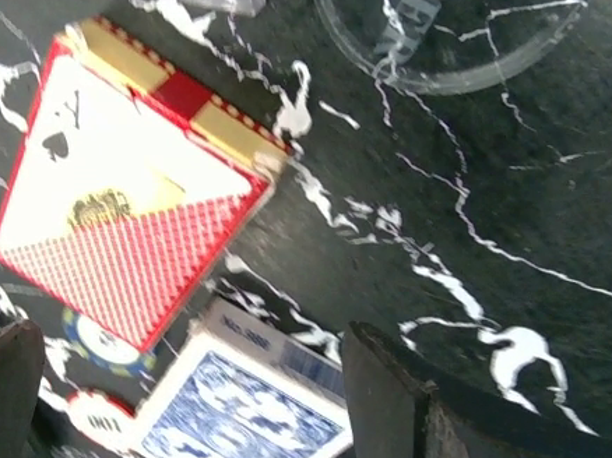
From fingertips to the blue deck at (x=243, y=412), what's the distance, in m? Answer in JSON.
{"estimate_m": 0.079}
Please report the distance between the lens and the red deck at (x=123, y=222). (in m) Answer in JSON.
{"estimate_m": 0.179}
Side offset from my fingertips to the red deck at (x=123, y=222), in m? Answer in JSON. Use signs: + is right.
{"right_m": -0.020}
